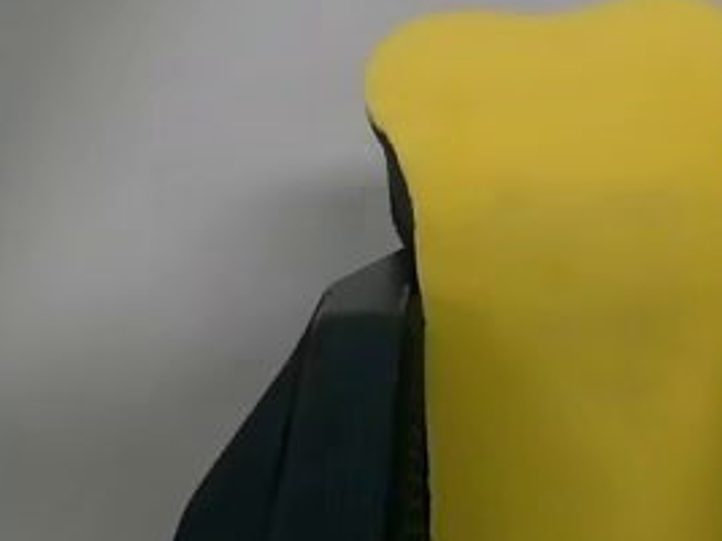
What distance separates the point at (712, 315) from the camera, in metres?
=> 0.084m
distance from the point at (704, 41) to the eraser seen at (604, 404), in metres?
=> 0.040m
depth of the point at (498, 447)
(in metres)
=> 0.082m
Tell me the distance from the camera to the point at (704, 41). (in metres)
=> 0.100m
